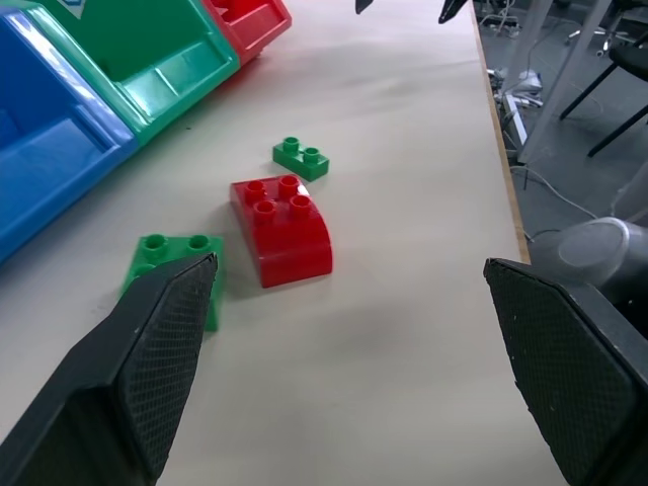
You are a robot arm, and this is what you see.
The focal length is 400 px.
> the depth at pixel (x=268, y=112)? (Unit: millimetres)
277 mm
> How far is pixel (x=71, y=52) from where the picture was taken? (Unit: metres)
0.167 m
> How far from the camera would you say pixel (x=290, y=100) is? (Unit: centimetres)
29.3 cm
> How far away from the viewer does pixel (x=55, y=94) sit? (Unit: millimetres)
162 mm
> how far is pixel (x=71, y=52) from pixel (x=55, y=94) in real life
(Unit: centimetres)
2.0 cm
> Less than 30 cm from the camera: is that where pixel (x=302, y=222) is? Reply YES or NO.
YES
